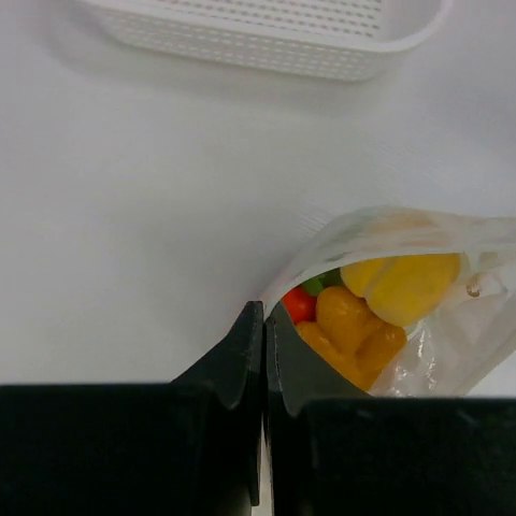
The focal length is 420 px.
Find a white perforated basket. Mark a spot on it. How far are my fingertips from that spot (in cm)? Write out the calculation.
Where the fingertips would meet: pixel (264, 313), depth ≈ 14.9 cm
White perforated basket: pixel (346, 40), depth ≈ 33.5 cm
Ahead = object depth - fingertip depth = 33.5 - 14.9 = 18.6 cm
Right of the fingertips ≈ 6.7 cm
Down from the fingertips ≈ -19.4 cm
Straight-line distance = √(ahead² + right² + down²) = √(18.6² + 6.7² + (-19.4)²) = 27.7 cm
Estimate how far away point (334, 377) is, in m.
0.085
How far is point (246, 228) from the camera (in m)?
0.393
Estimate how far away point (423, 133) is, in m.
0.421
